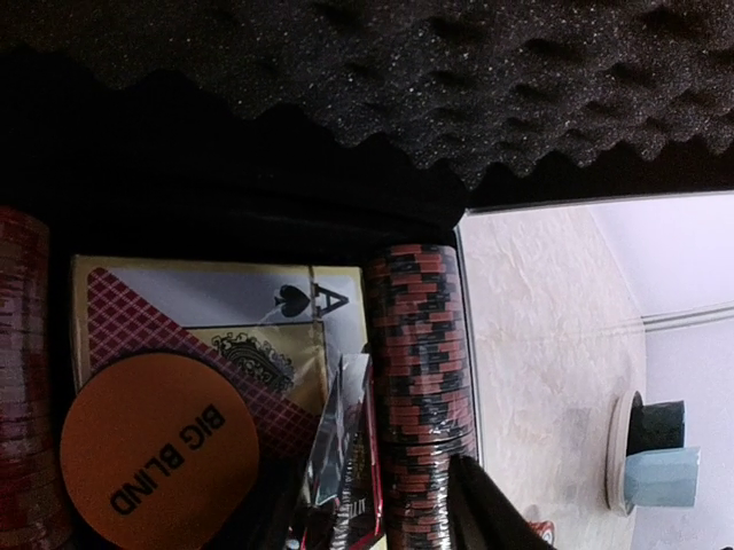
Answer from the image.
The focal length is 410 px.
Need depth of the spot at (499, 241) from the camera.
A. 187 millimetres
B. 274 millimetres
B
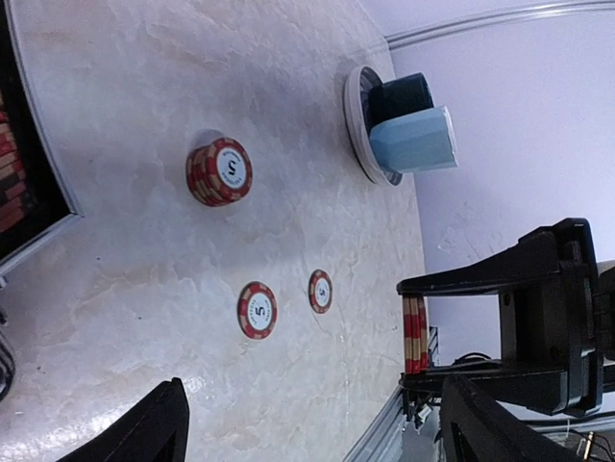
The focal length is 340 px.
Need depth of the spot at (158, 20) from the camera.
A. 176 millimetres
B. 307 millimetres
A
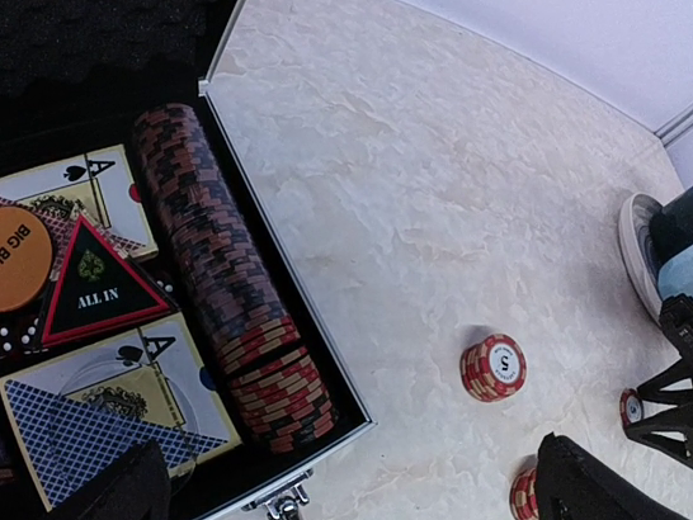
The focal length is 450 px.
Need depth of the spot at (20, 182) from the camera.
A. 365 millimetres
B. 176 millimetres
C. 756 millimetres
B
